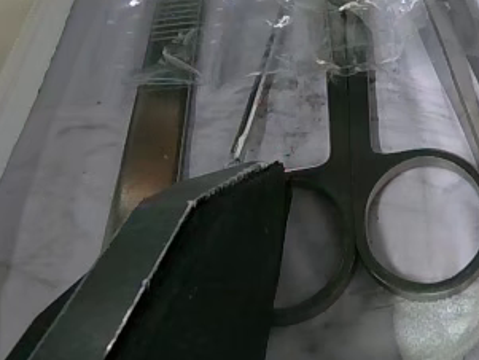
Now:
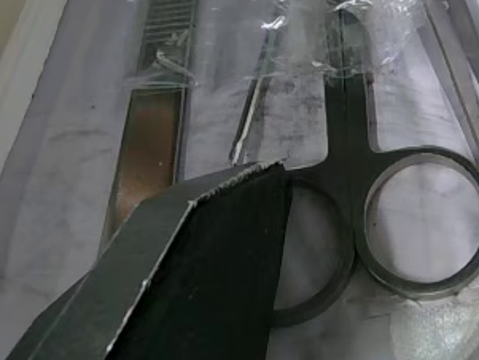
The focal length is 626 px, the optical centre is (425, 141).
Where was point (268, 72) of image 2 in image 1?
[272, 69]
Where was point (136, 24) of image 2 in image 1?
[143, 24]
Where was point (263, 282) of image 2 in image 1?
on the gripper
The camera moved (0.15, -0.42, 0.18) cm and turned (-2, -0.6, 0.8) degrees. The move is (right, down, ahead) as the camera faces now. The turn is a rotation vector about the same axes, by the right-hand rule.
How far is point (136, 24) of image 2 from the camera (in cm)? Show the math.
Match in image 1: (143, 24)
Lens distortion: small
Corrected for the turn = (143, 24) rotated by (2, 0.6, -0.8) degrees = (147, 6)
Disparity in y = 6 - 24 = -18 px
Pixels from centre = 6 - 141 = -135 px
Depth = (focal length · move down - pixels from centre · move ahead) / disparity = (626 · (-0.42) - (-135) · 0.18) / (-18) = (-262.92 - (-24.3)) / (-18) = -238.62 / (-18) = 13.3 cm
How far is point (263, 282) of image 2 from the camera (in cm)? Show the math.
Match in image 1: it moves with the camera, so can't triangulate
Depth by eye ≈ 9.1 cm
